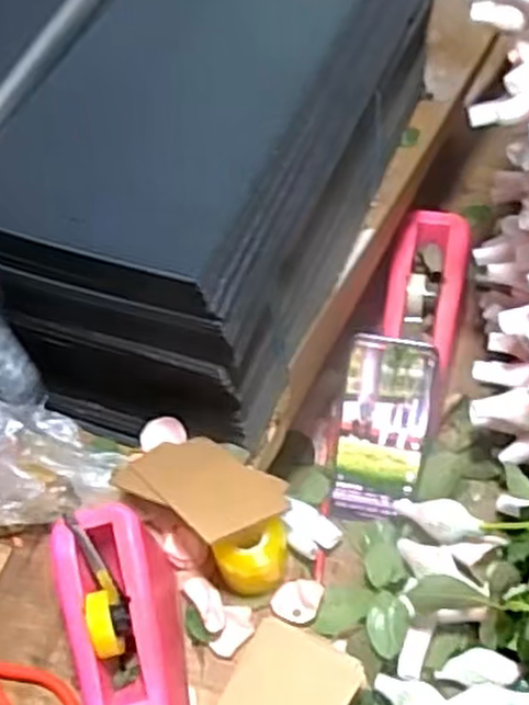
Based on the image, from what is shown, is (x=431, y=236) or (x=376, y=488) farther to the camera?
(x=431, y=236)

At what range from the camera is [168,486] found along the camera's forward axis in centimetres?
67.9

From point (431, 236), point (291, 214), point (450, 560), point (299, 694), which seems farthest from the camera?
point (431, 236)

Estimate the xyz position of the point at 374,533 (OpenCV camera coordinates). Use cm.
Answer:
(9.5, 15.6, 68.9)

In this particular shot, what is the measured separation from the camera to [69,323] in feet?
2.32

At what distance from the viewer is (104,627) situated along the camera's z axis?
0.58 m

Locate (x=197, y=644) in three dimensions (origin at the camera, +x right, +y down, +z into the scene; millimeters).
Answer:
(-55, 238, 648)

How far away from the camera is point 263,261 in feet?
2.18

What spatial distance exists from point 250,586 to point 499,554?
0.20 meters

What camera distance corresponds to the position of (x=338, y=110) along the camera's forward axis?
0.76m

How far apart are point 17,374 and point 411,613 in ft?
1.35

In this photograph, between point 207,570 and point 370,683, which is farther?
point 207,570

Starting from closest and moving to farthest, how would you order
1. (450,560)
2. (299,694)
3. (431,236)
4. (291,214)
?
(299,694) → (450,560) → (291,214) → (431,236)

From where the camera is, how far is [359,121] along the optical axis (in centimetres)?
81.6

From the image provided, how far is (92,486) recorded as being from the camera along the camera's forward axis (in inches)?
28.52

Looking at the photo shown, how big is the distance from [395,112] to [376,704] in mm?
626

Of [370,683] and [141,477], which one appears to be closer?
[370,683]

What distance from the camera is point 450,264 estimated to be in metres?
0.76

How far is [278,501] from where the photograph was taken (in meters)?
0.66

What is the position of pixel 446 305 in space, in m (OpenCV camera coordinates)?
(0.166, -0.042, 0.746)

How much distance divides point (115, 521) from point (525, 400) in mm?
335

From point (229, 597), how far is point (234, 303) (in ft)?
0.83

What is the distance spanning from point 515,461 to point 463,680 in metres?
0.18
